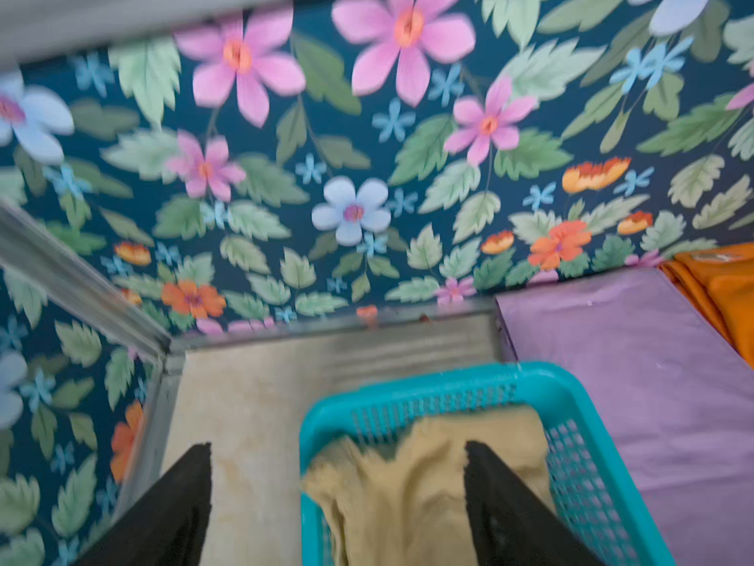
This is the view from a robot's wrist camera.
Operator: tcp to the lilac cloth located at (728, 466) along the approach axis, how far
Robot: 13.8cm
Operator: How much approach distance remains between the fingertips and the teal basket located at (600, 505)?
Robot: 10.0cm
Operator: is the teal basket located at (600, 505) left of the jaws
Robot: No
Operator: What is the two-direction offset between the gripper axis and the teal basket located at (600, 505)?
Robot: Right by 21.2cm / down by 19.9cm
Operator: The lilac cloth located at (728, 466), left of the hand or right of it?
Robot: Right
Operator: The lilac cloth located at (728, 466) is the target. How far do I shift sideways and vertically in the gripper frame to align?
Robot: Right by 36.3cm / down by 20.8cm
